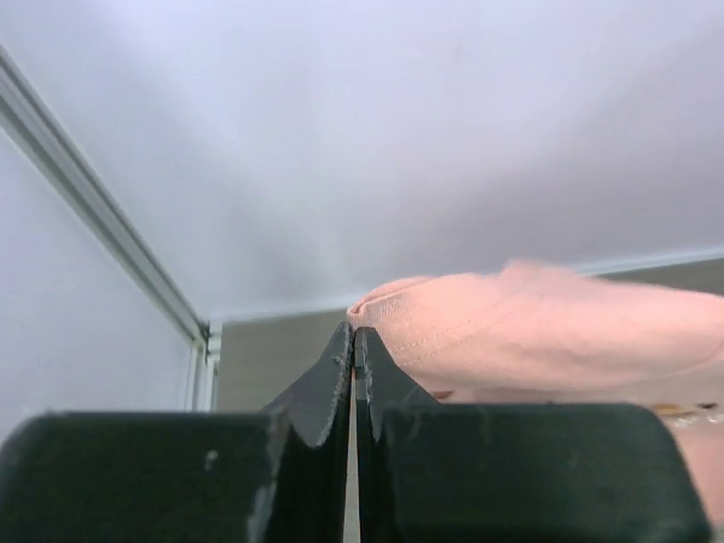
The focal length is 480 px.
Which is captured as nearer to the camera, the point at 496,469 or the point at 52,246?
the point at 496,469

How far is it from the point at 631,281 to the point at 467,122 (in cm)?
40.5

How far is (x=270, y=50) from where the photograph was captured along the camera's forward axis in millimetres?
410

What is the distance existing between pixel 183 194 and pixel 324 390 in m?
0.490

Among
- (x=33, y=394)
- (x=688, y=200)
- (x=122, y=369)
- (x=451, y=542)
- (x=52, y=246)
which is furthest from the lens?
(x=688, y=200)

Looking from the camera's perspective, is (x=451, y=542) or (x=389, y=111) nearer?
(x=451, y=542)

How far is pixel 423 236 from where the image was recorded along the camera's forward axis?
62.7 cm

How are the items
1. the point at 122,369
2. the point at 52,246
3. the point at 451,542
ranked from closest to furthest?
the point at 451,542 < the point at 52,246 < the point at 122,369

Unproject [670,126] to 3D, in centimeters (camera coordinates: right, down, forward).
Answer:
(34.1, -16.1, 51.7)

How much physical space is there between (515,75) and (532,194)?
0.568ft

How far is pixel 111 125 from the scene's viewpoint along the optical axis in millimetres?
452

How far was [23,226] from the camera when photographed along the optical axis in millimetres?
405

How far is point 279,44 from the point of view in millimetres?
407

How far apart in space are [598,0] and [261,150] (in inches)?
13.31

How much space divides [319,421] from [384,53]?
410mm

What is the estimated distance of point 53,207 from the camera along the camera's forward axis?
44.7cm

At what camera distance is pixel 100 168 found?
1.606 ft

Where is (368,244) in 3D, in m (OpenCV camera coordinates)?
(0.008, -0.035, 0.630)

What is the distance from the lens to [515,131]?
0.505 metres

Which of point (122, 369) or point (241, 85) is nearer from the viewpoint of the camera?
point (241, 85)

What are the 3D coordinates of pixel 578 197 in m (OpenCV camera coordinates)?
(0.274, -0.093, 0.596)

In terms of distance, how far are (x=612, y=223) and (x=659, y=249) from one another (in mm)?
129

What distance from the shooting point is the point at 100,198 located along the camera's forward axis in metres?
0.497
